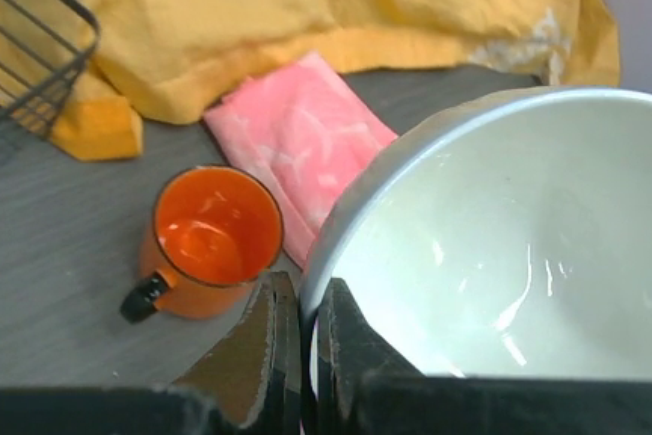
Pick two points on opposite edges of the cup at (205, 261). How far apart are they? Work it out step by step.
True span ≈ 10.7 cm
Endpoints: (188, 316), (235, 170)
Span in the image = √((235 - 188)² + (316 - 170)²) = 153 px
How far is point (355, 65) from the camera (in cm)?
60.3
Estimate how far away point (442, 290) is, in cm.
18.7
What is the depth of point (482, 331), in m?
0.189
